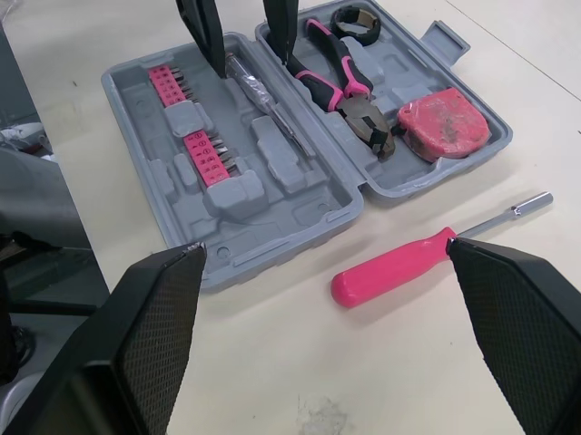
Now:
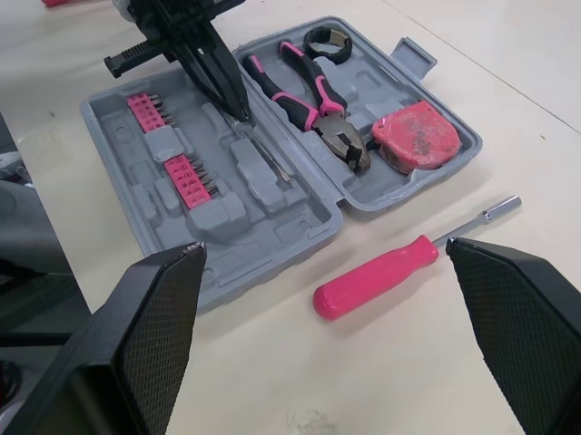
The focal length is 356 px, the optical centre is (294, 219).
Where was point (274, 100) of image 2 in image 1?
[298, 78]
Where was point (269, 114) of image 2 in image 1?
[292, 92]
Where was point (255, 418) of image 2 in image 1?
[265, 399]
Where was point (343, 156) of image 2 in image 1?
[367, 139]
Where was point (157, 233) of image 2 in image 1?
[174, 209]
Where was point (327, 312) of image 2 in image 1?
[344, 299]
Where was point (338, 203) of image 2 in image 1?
[359, 187]
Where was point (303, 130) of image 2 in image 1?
[327, 110]
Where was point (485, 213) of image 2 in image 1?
[514, 208]
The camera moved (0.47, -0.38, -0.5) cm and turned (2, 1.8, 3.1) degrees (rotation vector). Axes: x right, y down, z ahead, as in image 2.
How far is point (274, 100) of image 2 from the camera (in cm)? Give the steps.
In image 1: (298, 78)
Lens distortion: small
Corrected for the turn = (298, 78) rotated by (-2, -1.8, -3.1) degrees = (280, 92)
Parallax in y = 92 − 100 = -8 px, too small to triangulate
Depth by eye ≈ 28.5 cm
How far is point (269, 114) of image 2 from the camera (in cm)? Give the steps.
In image 1: (292, 92)
Lens distortion: small
Corrected for the turn = (292, 92) rotated by (-2, -1.8, -3.1) degrees = (274, 106)
Parallax in y = 106 − 114 = -8 px, too small to triangulate
Depth by eye ≈ 27.6 cm
